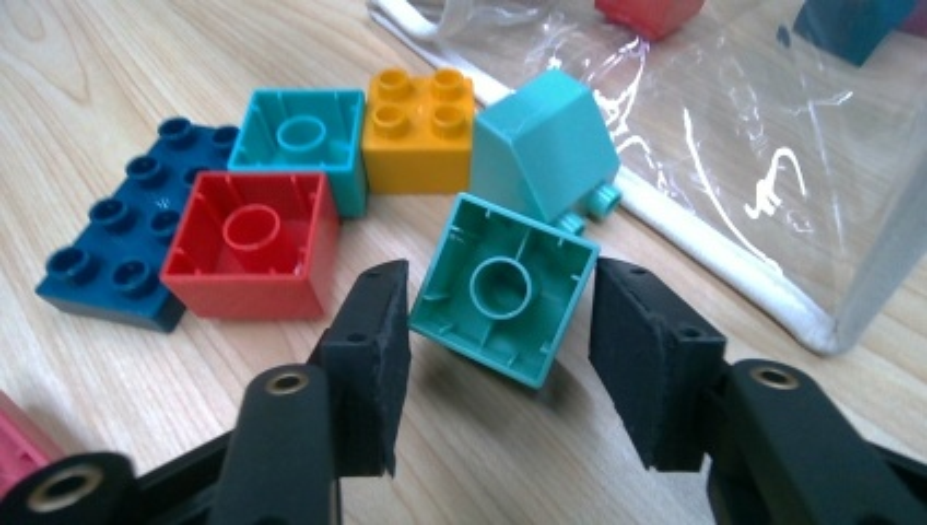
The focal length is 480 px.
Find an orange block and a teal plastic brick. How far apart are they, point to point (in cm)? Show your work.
Orange block: pixel (416, 143), depth ≈ 13.0 cm
Teal plastic brick: pixel (510, 270), depth ≈ 9.2 cm
Gap across the image ≈ 4.1 cm
Depth gap = 13.0 − 9.2 = 3.8 cm
Straight-line distance = √(gap across the image² + depth gap²) = √(4.1² + 3.8²) = 5.6 cm
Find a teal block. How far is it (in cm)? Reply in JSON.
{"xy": [545, 165], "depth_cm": 11.8}
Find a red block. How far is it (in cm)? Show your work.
Position in the image: (250, 263)
Opposite edges: (250, 173), (250, 318)
Apparent span = 318 − 173 = 145 px
True span ≈ 3.6 cm
Distance from the camera = focal length × true span ÷ apparent span = 480 × 3.6 ÷ 145 = 11.9 cm
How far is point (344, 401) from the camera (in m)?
0.068
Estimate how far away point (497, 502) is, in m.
0.100
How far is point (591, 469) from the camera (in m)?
0.104
